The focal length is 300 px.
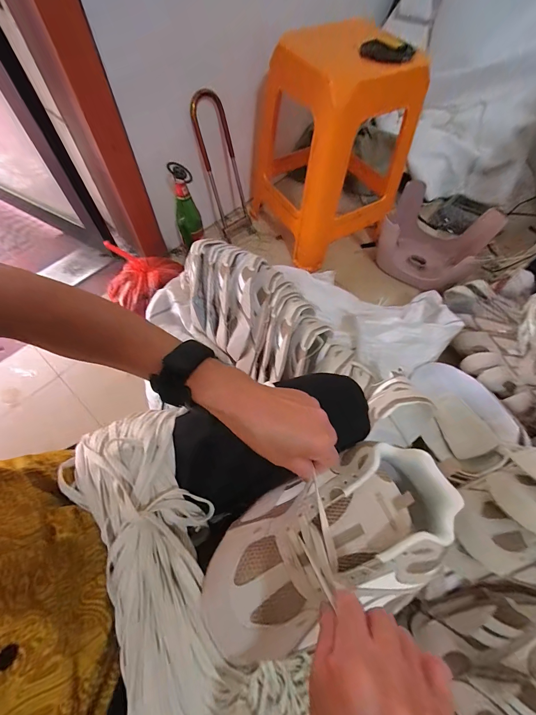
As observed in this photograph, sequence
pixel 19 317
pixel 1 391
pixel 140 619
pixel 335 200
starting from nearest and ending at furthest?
pixel 19 317, pixel 140 619, pixel 1 391, pixel 335 200

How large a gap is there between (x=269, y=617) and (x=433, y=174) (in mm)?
1413

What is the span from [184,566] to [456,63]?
1.590m

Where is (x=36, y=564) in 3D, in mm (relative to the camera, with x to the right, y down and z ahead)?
(-181, 162, 231)

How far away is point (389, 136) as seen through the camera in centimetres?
104.7

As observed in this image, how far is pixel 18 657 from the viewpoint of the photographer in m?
0.199

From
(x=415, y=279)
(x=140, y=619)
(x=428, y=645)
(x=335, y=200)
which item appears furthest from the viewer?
(x=415, y=279)

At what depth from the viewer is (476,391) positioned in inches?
25.53

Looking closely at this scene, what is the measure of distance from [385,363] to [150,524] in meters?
0.604

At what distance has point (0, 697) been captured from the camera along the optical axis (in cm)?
18.8

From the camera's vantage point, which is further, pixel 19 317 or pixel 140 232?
pixel 140 232

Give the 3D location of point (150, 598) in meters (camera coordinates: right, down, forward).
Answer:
(-0.107, 0.219, 0.269)

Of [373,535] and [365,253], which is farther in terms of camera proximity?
[365,253]

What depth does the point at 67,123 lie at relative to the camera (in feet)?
2.027

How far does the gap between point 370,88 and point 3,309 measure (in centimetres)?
79.9

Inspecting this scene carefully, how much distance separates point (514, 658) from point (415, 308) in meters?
0.680

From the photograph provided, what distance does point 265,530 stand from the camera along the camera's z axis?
295mm

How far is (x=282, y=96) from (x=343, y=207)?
0.401m

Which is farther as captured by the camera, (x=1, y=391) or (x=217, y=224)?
(x=217, y=224)

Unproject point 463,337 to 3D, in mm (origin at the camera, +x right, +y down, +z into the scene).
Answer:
(498, -51, 754)

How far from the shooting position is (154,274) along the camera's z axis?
0.779 m

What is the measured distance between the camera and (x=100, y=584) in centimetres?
27.8

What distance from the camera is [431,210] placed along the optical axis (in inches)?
43.21
